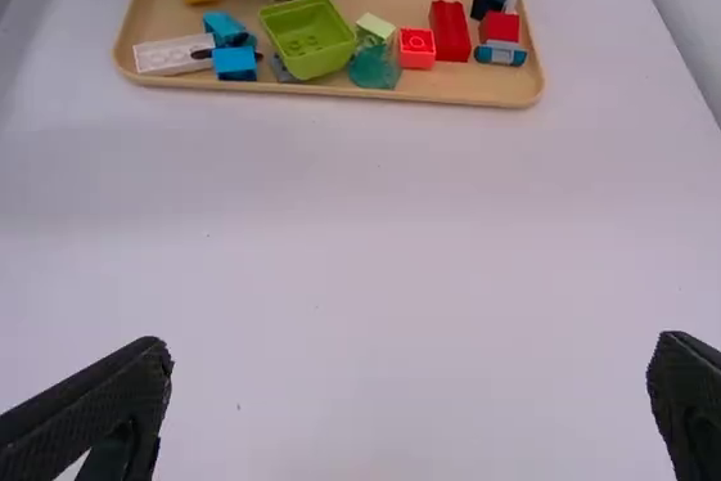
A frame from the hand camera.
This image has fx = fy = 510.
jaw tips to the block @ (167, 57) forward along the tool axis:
346 mm
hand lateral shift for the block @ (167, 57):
Left: 203 mm
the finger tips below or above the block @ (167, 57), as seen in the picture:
Below
